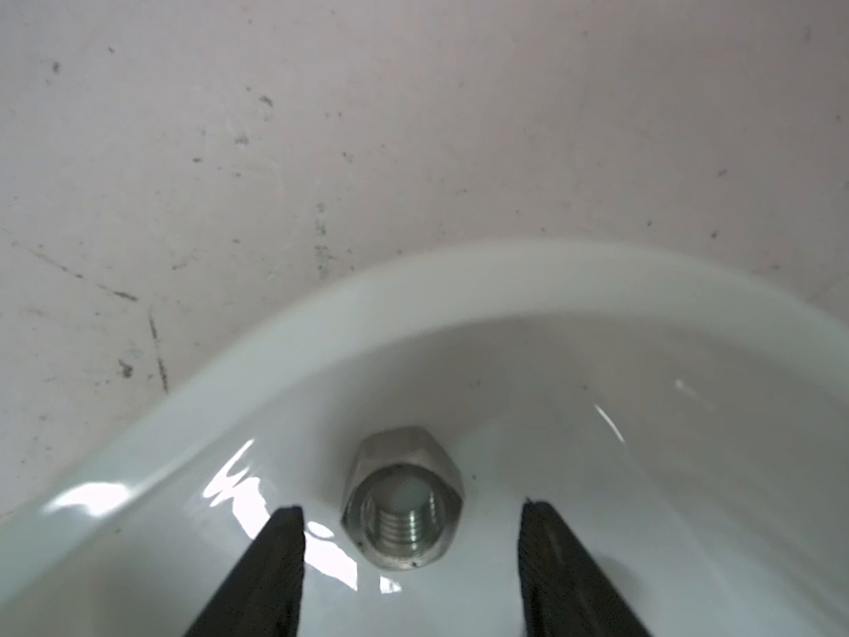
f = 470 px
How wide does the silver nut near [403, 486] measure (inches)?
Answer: Close to 1.0 in.
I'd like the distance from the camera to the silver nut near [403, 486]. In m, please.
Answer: It's 0.097 m away.
